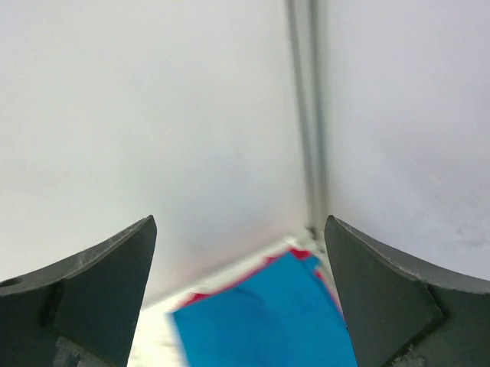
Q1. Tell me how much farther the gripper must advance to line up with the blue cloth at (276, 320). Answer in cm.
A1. 5.6cm.

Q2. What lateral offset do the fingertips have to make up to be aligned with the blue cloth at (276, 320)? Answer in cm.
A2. Right: 5.3cm.

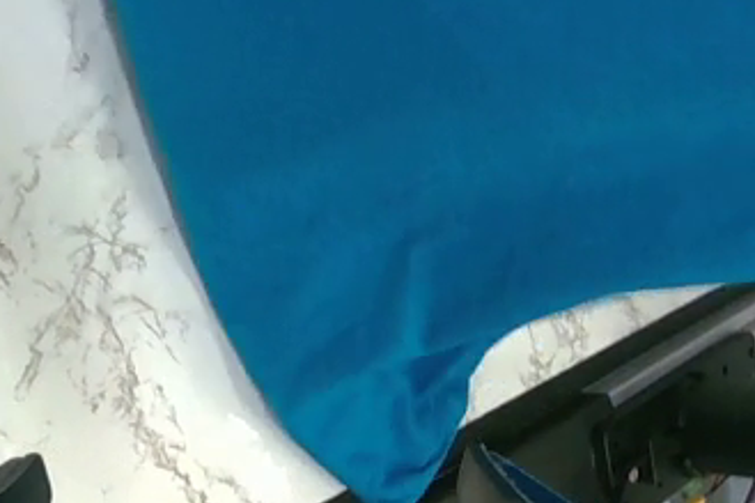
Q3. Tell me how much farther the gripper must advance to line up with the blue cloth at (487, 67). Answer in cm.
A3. 15.3cm.

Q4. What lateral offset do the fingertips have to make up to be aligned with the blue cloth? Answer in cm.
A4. Right: 6.9cm.

